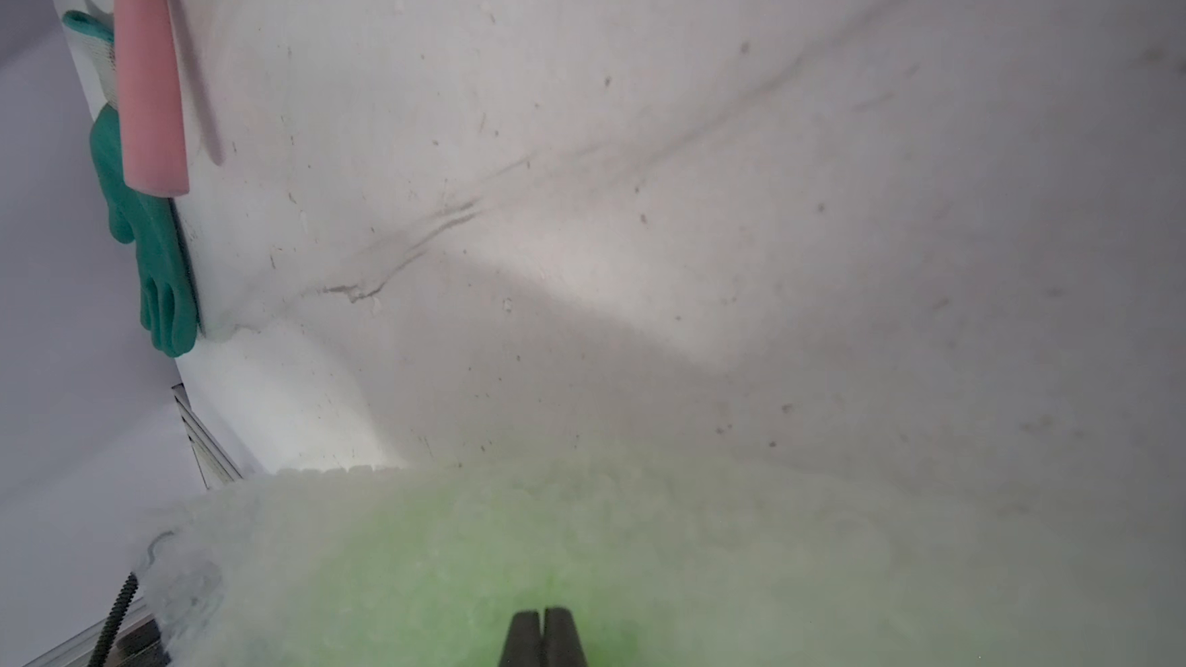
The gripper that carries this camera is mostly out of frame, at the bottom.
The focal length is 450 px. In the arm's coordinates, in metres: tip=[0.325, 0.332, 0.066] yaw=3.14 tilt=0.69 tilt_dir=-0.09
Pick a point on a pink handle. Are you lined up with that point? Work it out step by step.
Pink handle: pixel (152, 132)
Spot straight below the gripper: (646, 515)
Gap right in the picture ≈ -0.248 m
Gap up in the picture ≈ 0.099 m
Picture right, in the arm's axes = (cos(yaw), sin(yaw)) = (cos(3.14), sin(3.14)) = (-1.000, 0.002)
Picture up, in the arm's axes = (-sin(yaw), cos(yaw)) = (-0.002, -1.000)
Move = gap right * picture right + gap up * picture up = -0.248 * (-1.000, 0.002) + 0.099 * (-0.002, -1.000) = (0.248, -0.099) m
Goal = tip + move = (0.325, 0.332) + (0.248, -0.099) = (0.573, 0.233) m
Distance to move = sqrt(0.248^2 + (-0.099)^2) = 0.267 m
Lined up (within 0.02 m)? 0.267 >= 0.02, so no
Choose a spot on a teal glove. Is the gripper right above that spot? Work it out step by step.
Teal glove: pixel (143, 223)
Spot straight below the gripper: (646, 515)
Gap right in the picture ≈ -0.402 m
Gap up in the picture ≈ 0.050 m
Picture right, in the arm's axes = (cos(yaw), sin(yaw)) = (cos(3.14), sin(3.14)) = (-1.000, 0.002)
Picture up, in the arm's axes = (-sin(yaw), cos(yaw)) = (-0.002, -1.000)
Move = gap right * picture right + gap up * picture up = -0.402 * (-1.000, 0.002) + 0.050 * (-0.002, -1.000) = (0.402, -0.051) m
Goal = tip + move = (0.325, 0.332) + (0.402, -0.051) = (0.727, 0.281) m
Distance to move = sqrt(0.402^2 + (-0.051)^2) = 0.405 m
Lined up (within 0.02 m)? 0.405 >= 0.02, so no
